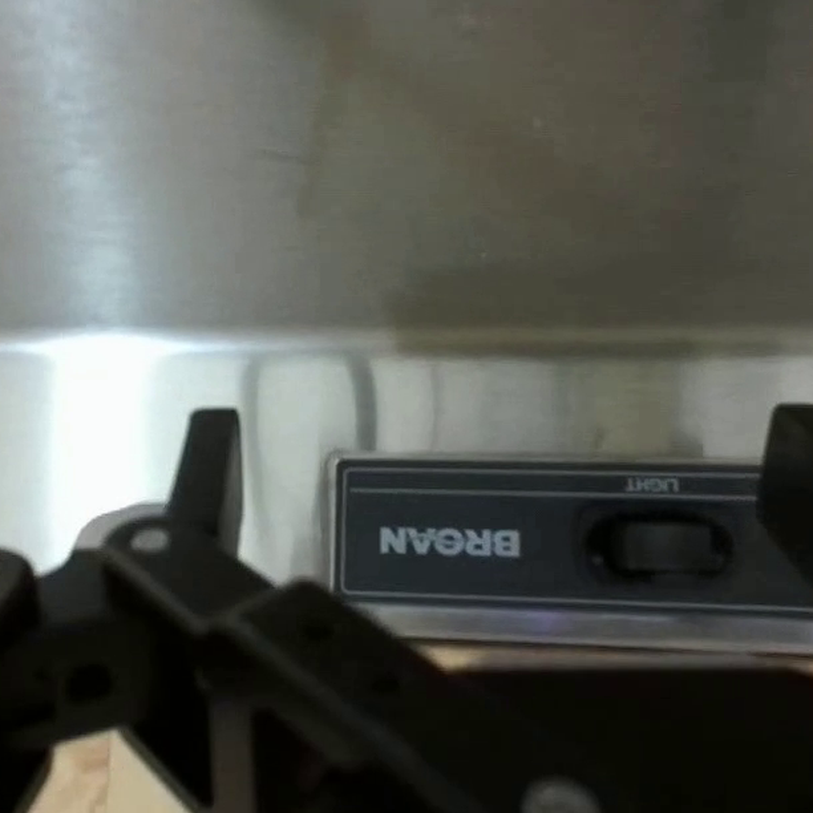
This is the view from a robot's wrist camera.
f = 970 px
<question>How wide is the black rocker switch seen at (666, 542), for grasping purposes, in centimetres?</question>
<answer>1.3 cm.</answer>
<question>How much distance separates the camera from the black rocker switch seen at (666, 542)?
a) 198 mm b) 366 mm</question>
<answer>a</answer>
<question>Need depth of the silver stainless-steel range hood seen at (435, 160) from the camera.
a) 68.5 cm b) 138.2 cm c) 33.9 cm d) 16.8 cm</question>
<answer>d</answer>
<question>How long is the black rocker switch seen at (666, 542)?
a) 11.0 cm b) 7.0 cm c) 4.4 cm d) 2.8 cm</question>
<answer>d</answer>
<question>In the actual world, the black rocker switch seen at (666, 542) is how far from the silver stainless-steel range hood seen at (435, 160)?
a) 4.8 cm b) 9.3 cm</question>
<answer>b</answer>
